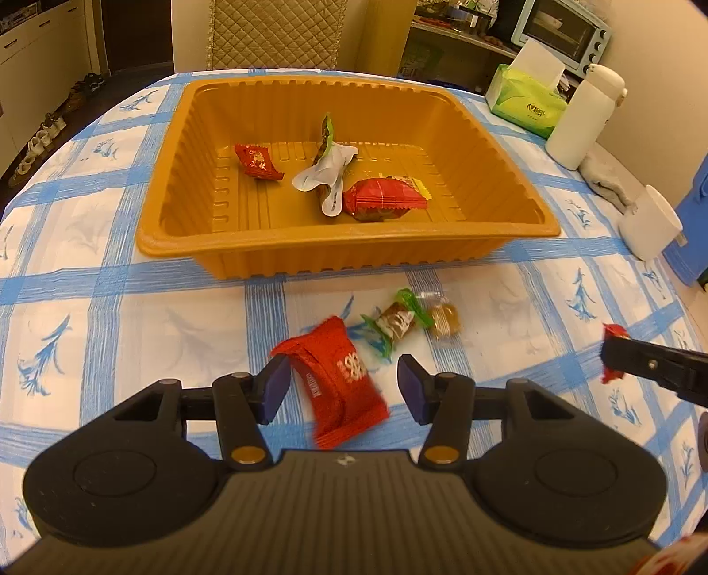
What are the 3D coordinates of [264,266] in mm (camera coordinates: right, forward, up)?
(-51, 200, 9)

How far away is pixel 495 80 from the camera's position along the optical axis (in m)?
0.466

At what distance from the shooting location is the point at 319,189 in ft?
0.842

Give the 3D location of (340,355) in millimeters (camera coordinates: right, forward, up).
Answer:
(-3, 169, -39)

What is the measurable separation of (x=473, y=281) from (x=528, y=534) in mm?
227

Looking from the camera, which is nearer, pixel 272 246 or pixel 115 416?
pixel 115 416

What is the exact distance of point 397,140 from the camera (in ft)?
1.097

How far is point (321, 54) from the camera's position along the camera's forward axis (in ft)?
2.940

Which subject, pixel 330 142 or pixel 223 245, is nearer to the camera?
pixel 223 245

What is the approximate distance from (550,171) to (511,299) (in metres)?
0.287

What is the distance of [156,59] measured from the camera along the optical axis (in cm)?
198.9

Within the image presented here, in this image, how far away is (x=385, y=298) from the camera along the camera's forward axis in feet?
0.730

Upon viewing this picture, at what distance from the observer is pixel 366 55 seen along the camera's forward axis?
3.298ft

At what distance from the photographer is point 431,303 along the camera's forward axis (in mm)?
217

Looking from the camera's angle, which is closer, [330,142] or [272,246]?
[272,246]

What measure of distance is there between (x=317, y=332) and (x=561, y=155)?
482 mm

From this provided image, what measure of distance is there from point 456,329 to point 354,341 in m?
0.068
